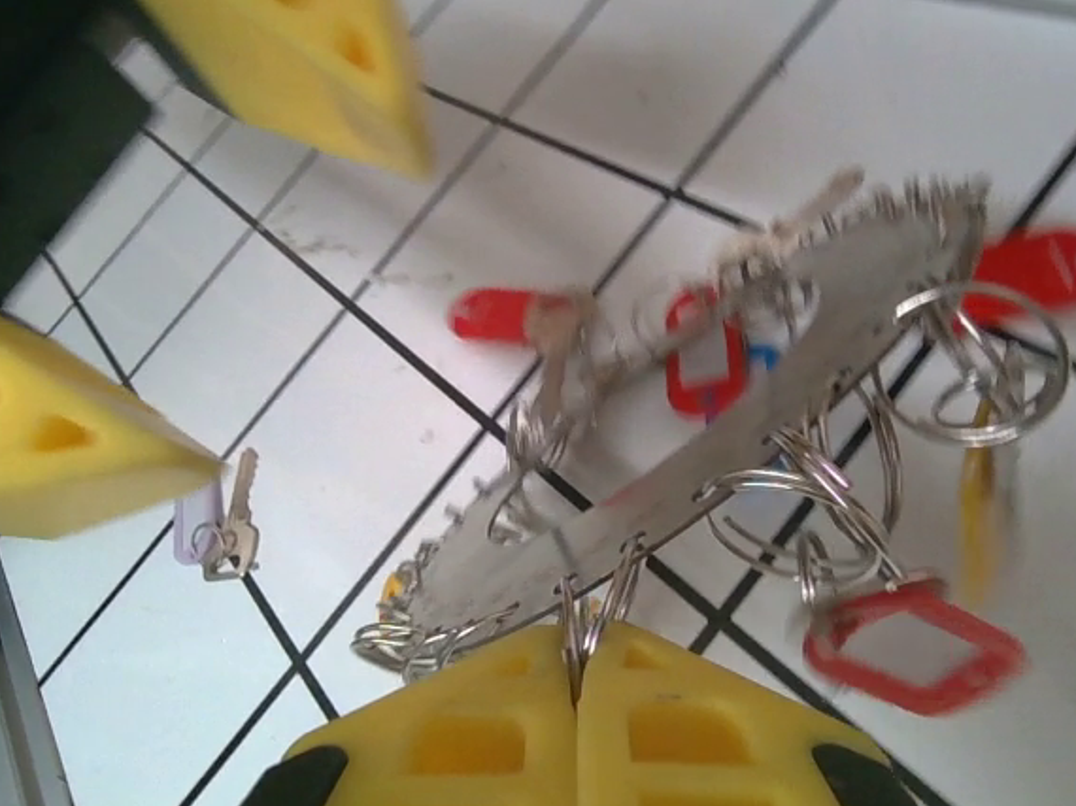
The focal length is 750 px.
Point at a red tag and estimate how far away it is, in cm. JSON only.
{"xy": [999, 657], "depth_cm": 15.7}
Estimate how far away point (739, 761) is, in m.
0.067
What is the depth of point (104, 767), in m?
0.263
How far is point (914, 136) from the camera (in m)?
0.221
